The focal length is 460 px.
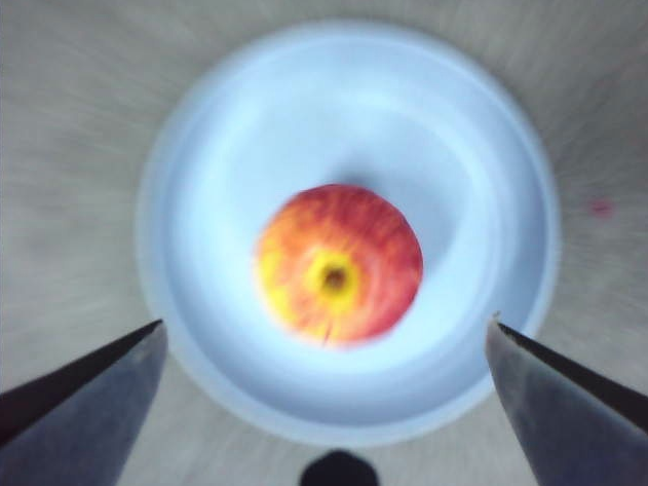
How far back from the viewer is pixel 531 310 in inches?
8.63

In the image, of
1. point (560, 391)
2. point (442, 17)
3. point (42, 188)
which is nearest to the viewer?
point (560, 391)

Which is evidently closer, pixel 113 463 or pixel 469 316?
pixel 113 463

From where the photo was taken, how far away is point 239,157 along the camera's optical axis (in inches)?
9.86

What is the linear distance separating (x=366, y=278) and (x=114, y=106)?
0.177 meters

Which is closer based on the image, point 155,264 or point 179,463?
point 155,264

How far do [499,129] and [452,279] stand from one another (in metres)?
0.079

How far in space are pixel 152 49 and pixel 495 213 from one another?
204 millimetres

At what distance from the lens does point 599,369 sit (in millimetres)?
239

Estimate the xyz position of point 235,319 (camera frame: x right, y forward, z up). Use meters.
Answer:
(-0.048, 0.255, -0.042)

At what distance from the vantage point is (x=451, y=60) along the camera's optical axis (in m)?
0.217

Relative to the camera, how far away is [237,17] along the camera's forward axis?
0.251 metres

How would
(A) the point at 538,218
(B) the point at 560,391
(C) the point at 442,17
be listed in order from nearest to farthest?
(B) the point at 560,391
(A) the point at 538,218
(C) the point at 442,17

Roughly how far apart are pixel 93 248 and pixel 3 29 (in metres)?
0.134

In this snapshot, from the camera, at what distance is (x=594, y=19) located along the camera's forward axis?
0.234 metres

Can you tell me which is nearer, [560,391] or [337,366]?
[560,391]

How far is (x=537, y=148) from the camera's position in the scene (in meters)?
0.239

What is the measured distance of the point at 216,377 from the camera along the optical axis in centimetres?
24.9

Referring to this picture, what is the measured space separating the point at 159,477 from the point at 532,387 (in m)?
0.229

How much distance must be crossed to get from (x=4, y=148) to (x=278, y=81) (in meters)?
0.162

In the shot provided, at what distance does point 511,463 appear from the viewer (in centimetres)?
24.4

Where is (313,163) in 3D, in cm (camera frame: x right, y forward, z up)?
(-0.6, 25.0, 4.3)

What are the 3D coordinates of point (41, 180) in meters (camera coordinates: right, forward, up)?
(-0.158, 0.264, 0.035)
